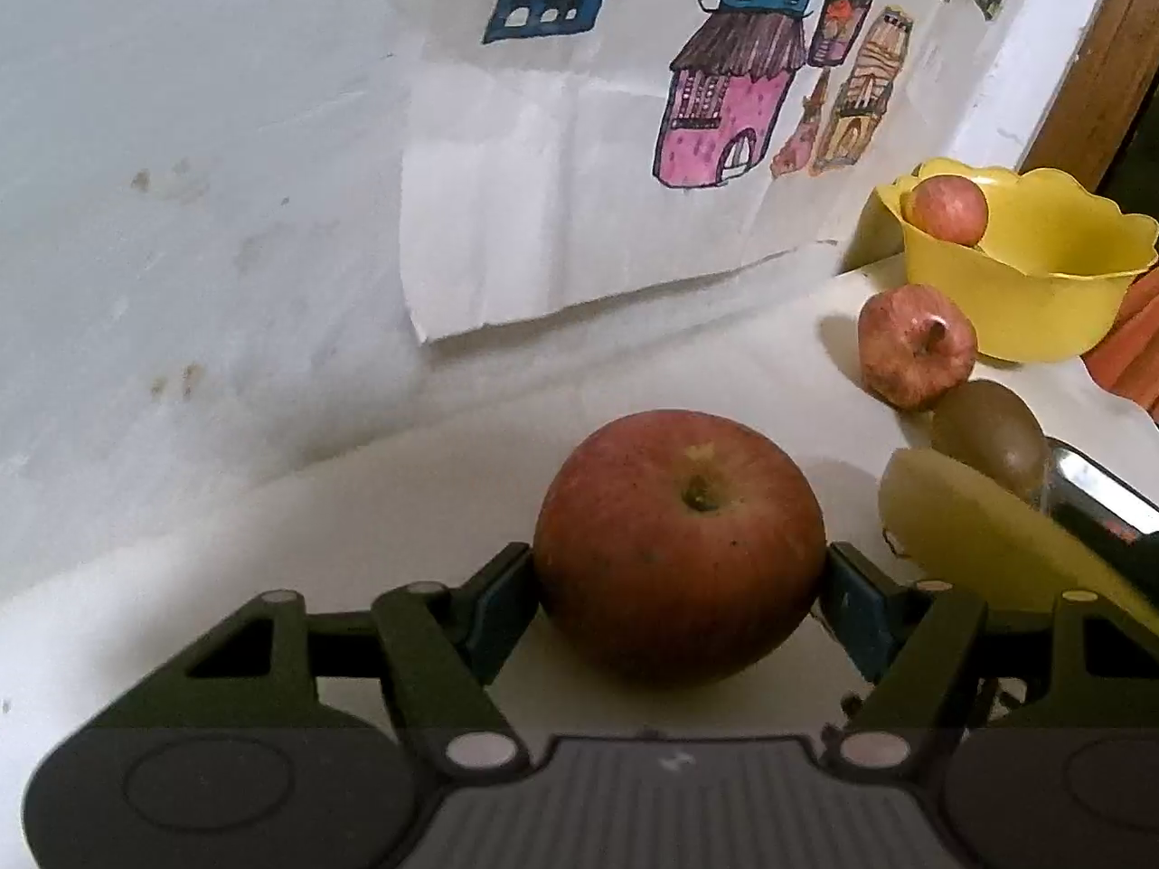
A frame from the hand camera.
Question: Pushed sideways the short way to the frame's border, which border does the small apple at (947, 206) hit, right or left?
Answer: Right

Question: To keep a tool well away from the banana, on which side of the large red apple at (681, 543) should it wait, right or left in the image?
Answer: Left

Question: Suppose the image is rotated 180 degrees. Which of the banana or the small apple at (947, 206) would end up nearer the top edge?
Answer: The banana

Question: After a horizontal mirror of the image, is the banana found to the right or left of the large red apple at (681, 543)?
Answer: Left

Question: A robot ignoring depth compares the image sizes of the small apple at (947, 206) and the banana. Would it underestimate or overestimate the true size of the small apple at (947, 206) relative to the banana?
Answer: Underestimate

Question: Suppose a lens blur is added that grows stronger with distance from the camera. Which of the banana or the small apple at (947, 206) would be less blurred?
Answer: The banana

